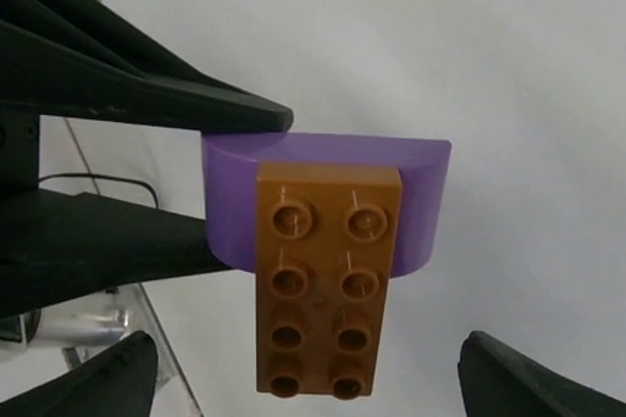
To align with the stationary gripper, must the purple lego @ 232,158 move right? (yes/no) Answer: yes
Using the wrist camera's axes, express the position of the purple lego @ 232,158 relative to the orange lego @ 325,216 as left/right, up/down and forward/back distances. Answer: left by 2.0 cm, up by 1.3 cm and forward by 0.8 cm
